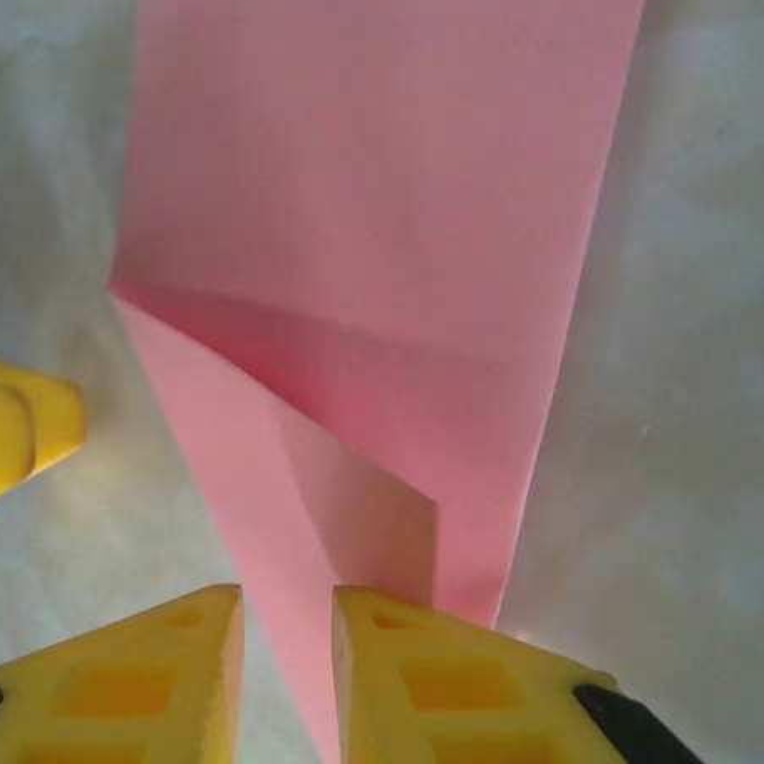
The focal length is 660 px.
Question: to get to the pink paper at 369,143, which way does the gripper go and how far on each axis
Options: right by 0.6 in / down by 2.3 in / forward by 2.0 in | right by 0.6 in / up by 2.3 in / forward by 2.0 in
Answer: right by 0.6 in / up by 2.3 in / forward by 2.0 in

